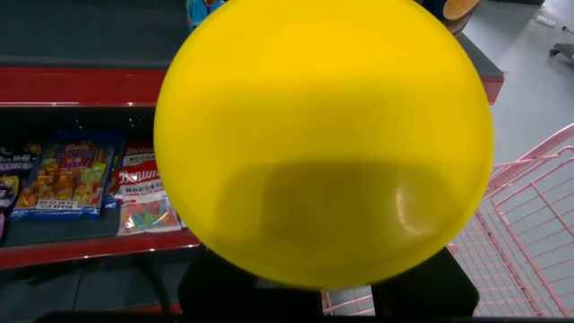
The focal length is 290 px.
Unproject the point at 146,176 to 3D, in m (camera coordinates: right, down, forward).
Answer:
(-0.323, 0.035, 0.676)

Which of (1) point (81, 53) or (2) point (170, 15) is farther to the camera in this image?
(2) point (170, 15)

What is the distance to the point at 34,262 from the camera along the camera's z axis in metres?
0.604

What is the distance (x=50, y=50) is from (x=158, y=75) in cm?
11.4

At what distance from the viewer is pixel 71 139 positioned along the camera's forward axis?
0.709 meters

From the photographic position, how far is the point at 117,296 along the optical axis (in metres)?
0.902

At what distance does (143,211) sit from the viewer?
2.137 feet

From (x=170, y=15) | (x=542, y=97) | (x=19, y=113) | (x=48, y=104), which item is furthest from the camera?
(x=542, y=97)

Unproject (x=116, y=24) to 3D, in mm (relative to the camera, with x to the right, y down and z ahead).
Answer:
(-216, -172, 370)

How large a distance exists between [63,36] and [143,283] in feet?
2.707

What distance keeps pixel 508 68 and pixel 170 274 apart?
2533mm

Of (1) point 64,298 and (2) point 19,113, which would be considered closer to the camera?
(2) point 19,113

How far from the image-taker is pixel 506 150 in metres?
1.687

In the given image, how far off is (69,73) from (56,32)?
3.20 inches

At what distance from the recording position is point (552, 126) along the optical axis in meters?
1.848

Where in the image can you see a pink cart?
(538, 234)

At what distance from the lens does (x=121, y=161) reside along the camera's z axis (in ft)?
2.370

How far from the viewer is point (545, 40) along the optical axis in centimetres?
240.6
